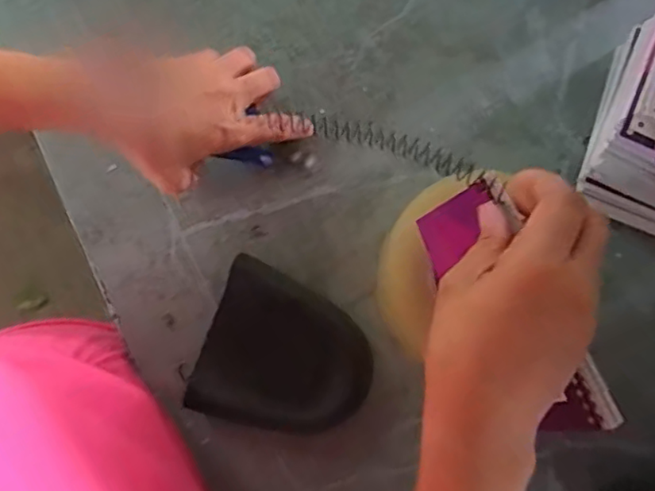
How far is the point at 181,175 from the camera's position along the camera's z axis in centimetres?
38.1

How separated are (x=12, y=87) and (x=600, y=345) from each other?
1.317ft

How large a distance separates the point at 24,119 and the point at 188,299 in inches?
6.22

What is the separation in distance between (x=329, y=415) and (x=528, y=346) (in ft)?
0.58

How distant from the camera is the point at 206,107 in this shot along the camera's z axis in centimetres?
37.1

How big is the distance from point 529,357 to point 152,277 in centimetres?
26.6

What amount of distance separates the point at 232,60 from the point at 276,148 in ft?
0.23

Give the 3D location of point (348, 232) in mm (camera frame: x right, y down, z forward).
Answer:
(14, -10, 434)

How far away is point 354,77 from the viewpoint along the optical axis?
1.507ft

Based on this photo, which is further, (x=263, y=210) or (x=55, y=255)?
(x=55, y=255)

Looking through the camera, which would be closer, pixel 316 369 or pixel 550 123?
pixel 316 369

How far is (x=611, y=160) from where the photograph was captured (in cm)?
39.2

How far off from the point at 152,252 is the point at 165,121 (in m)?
0.11

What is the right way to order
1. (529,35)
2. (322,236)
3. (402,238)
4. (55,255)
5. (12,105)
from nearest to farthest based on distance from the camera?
(12,105)
(402,238)
(322,236)
(529,35)
(55,255)

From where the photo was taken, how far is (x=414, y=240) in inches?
14.98

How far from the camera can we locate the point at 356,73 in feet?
1.51

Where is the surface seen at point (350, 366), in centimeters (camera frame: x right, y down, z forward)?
(1.4, 7.5, 39.6)

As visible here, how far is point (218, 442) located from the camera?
40.4cm

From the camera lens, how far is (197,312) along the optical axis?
420mm

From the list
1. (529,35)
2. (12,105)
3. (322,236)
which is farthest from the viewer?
(529,35)

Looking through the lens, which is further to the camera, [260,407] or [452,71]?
[452,71]

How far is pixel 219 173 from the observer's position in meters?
0.43

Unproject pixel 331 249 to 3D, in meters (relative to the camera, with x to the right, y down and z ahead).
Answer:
(0.002, 0.002, 0.433)
